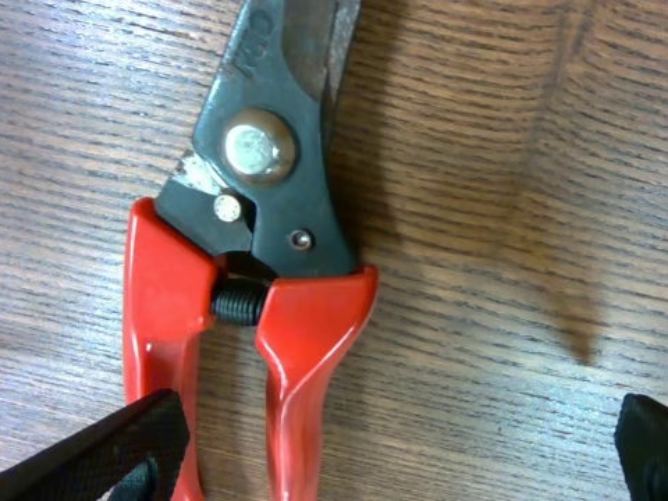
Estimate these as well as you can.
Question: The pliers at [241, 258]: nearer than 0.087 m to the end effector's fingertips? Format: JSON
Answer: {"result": true}

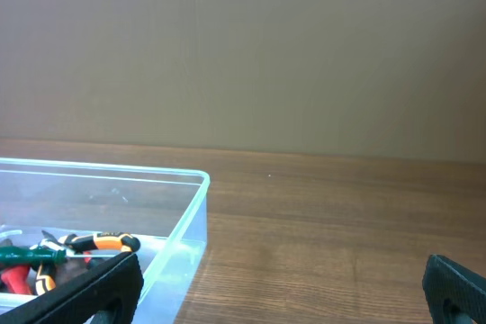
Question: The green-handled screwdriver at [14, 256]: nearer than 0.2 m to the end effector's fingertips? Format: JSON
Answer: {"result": false}

